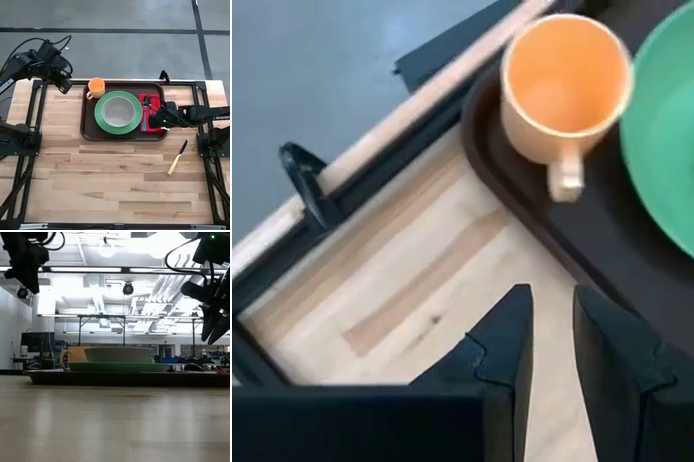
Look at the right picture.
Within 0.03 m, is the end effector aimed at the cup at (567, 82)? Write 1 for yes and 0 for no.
0
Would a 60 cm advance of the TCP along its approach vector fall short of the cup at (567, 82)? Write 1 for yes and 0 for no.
0
